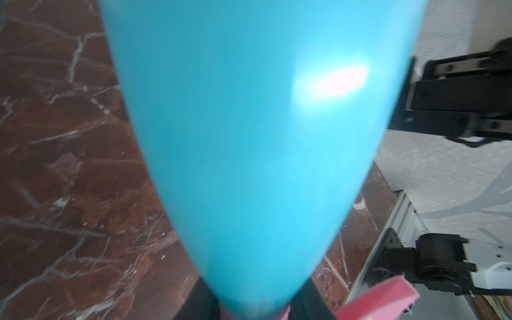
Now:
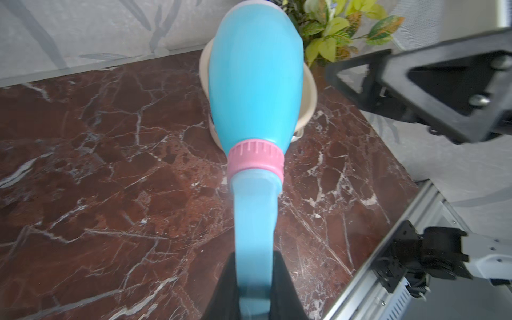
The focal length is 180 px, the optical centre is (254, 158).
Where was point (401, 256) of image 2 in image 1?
[393, 266]
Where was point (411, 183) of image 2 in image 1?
[390, 192]
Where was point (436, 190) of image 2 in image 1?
[409, 201]
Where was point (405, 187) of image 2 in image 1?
[386, 195]
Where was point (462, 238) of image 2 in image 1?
[464, 245]
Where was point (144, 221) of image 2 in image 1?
[61, 202]
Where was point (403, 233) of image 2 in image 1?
[390, 241]
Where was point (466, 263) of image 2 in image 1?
[472, 273]
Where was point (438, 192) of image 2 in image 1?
[410, 203]
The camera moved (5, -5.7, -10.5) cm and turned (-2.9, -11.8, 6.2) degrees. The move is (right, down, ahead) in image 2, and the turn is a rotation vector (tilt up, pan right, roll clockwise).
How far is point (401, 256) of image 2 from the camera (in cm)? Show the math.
In image 1: (393, 266)
Lens distortion: small, but non-square pixels can throw off triangulation
Estimated depth ≈ 44.4 cm
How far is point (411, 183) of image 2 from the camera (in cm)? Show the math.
In image 1: (390, 192)
Lens distortion: small
With the camera's turn undone = (390, 192) rotated by (2.9, 11.8, -6.2) degrees = (462, 169)
Disparity in x = 462 − 411 = 51 px
Pixels from centre = 462 − 254 = 208 px
Depth = (focal length × move right − pixels from centre × move ahead) / disparity = (180 × 5 − 208 × (-10.5)) / 51 = (900 − (-2184)) / 51 = 3084 / 51 = 60.5 cm
